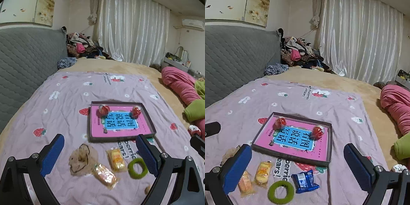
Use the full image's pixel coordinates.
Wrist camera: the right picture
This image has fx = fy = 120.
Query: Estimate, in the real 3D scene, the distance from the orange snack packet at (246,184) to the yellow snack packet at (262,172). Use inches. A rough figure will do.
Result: 3 in
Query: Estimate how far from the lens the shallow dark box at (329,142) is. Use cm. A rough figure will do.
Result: 48 cm
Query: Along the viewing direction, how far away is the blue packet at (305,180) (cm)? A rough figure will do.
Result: 30 cm
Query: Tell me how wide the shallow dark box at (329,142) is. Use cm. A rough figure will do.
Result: 32 cm
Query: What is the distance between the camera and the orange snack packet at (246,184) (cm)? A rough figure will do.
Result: 27 cm
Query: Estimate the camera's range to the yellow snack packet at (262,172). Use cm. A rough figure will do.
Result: 31 cm
